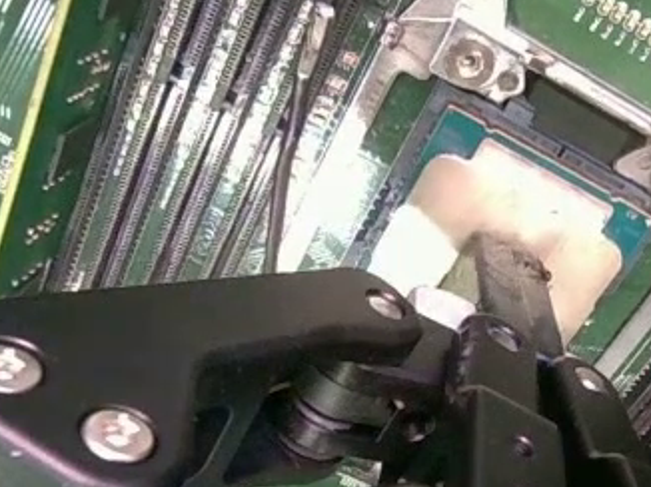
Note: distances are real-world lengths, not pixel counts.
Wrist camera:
Based on this photo, what's the distance between point <104, 140> and point <316, 88>? Round it.
Answer: 4 cm
distance from camera to point <612, 324>? Round it.
Answer: 16 cm
Based on this photo, what's the distance between point <612, 324> and point <626, 56>? Round it.
Answer: 6 cm
Can you tell how far point <104, 140> is from the camera? Round it.
Answer: 16 cm
i need the depth for point <398, 14>
Round it.
Answer: 14 cm
In this picture, how far from the camera is point <162, 38>? Round it.
Answer: 15 cm
What is the Euclidean distance between point <398, 14> and point <162, 38>? Round it.
Answer: 4 cm
What's the range from the camera to point <18, 230>? Round it.
Answer: 14 cm
